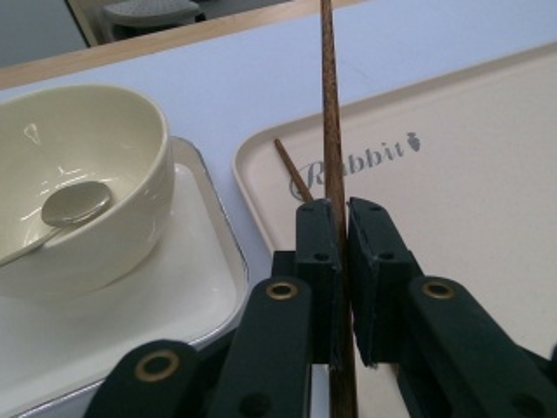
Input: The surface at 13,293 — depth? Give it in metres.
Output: 0.161
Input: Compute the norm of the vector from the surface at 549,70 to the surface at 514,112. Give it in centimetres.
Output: 7.5
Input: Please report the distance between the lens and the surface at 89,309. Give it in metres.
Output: 0.196
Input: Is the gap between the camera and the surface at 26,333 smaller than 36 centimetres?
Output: Yes
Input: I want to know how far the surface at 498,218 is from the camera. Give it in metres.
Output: 0.210
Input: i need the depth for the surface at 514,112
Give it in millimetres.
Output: 271
